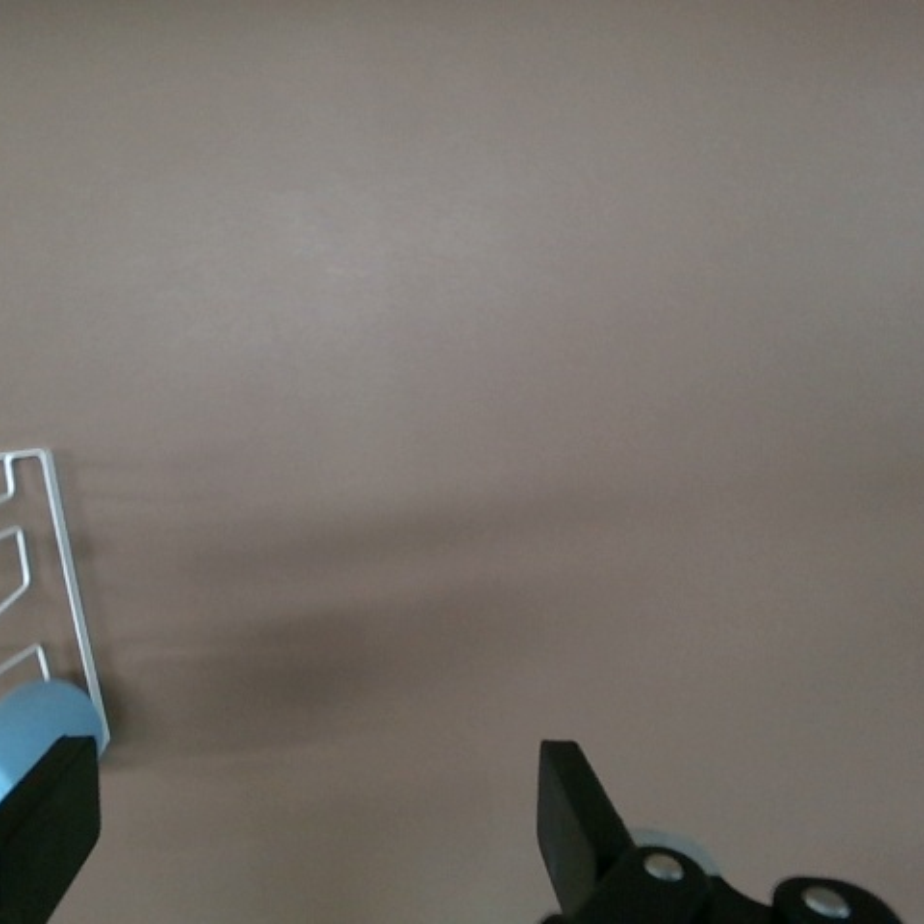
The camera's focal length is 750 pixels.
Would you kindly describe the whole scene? The view shows a mostly bare, greyish-brown surface with soft shadows across it. At the left edge there is part of a pale wire frame and a rounded blue object, and black gripper parts reach in from the bottom of the photo.
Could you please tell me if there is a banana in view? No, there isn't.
How far are the pincers' tips from the spot seen at (4, 769) in cm? No need to be exact. 32cm.
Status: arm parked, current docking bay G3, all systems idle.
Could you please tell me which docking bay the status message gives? The status message gives docking bay G3.
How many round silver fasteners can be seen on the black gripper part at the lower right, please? There are two round silver fasteners visible on it.
